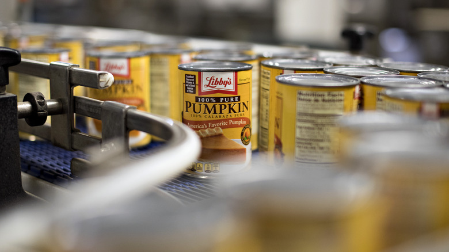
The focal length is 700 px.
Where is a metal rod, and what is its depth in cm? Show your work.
Pixel: (75, 73)
Opposite edges: (10, 67), (113, 81)
Size in the image = √((113 − 10)² + (81 − 67)²) = 104 px
Actual size ≈ 10.3 cm
Depth = focal length × actual size / size in the image = 700 × 10.3 / 104 = 69.3 cm
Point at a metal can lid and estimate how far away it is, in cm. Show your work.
Pixel: (400, 81)
Opposite edges: (360, 80), (442, 83)
Size in the image = √((442 − 360)² + (83 − 80)²) = 82 px
Actual size ≈ 7.9 cm
Depth = focal length × actual size / size in the image = 700 × 7.9 / 82 = 67.4 cm
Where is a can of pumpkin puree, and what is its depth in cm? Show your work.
Pixel: (219, 115)
Opposite edges: (213, 61), (224, 174)
Size in the image = √((224 − 213)² + (174 − 61)²) = 114 px
Actual size ≈ 11.3 cm
Depth = focal length × actual size / size in the image = 700 × 11.3 / 114 = 69.4 cm
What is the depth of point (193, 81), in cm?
69.3
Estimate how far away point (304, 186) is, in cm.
46.4
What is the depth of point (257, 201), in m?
0.45
